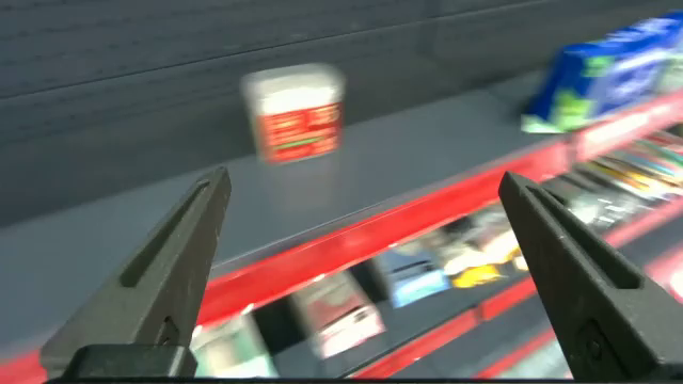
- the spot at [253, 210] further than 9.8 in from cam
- Yes.
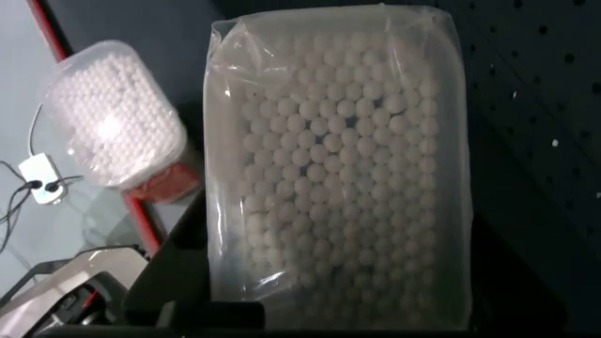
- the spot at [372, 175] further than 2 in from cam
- Yes.
